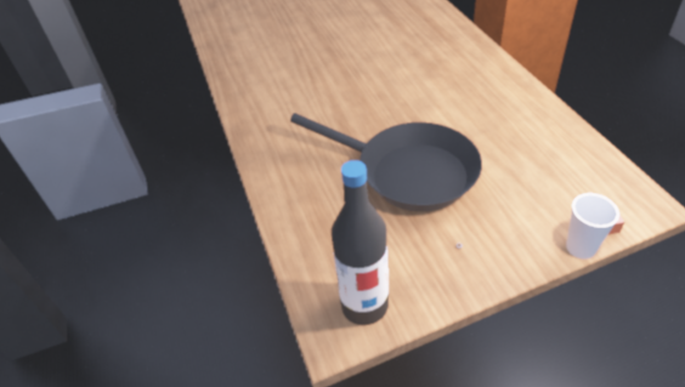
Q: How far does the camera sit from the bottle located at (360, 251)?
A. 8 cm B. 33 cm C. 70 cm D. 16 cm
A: C
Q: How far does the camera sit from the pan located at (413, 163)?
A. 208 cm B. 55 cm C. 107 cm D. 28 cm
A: C
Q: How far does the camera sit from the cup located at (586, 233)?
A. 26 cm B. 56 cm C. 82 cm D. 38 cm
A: C
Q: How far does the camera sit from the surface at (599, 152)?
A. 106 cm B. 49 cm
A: A
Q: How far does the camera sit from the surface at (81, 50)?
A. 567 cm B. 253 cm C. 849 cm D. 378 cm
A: B
